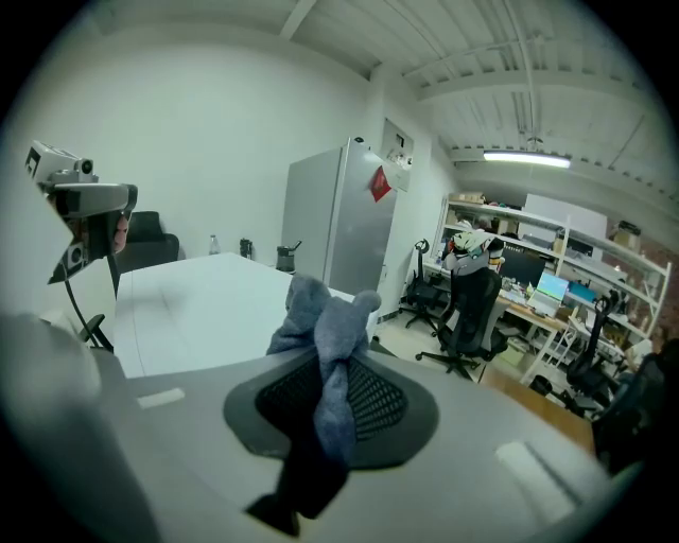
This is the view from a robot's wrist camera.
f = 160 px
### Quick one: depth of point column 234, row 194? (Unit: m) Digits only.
0.894

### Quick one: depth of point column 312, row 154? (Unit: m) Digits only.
1.079

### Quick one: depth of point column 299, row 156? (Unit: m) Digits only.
1.037

